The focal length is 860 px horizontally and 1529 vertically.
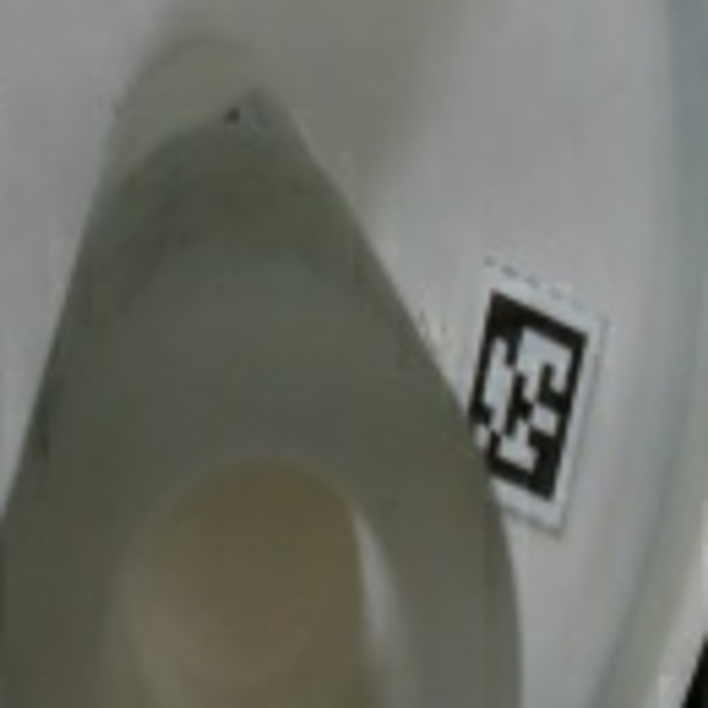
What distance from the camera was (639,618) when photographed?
182mm

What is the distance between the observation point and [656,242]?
6.83 inches

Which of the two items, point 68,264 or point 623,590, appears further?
point 623,590

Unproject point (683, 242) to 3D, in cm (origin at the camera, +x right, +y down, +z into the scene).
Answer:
(6.4, -1.2, 17.4)

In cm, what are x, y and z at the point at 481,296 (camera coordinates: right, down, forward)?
(2.5, -0.6, 16.9)

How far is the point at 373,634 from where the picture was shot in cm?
7.9

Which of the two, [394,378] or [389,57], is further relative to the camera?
[389,57]

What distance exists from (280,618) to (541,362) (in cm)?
9.7

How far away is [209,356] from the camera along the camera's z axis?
0.204 feet

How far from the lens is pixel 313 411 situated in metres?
0.064

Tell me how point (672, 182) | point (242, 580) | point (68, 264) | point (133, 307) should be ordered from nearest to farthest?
point (133, 307), point (242, 580), point (68, 264), point (672, 182)

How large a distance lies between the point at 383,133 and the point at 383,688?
91 millimetres

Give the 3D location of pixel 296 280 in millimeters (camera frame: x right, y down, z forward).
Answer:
(-4, -3, 62)

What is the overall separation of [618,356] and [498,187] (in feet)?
0.106

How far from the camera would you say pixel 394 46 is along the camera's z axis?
0.516 ft

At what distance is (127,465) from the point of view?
2.43 inches

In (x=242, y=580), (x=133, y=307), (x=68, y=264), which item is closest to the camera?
(x=133, y=307)

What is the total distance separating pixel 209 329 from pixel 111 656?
0.019 meters

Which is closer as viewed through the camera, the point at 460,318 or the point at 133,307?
the point at 133,307

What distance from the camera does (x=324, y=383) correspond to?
0.064m

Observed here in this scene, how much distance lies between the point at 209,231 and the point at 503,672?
31 mm

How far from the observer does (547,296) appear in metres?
0.171

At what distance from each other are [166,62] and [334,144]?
3.2 cm
